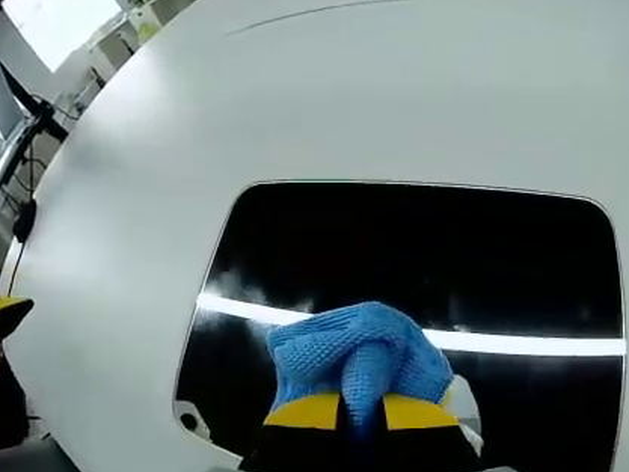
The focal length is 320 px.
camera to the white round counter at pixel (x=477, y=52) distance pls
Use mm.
about 224 mm

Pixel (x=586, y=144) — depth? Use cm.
about 14.9 cm

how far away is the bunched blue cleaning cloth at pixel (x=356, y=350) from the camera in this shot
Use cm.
about 10.3 cm

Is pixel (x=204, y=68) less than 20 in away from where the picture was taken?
yes

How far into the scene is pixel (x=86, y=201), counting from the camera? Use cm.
about 32.5 cm

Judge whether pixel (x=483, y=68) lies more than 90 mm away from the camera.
yes

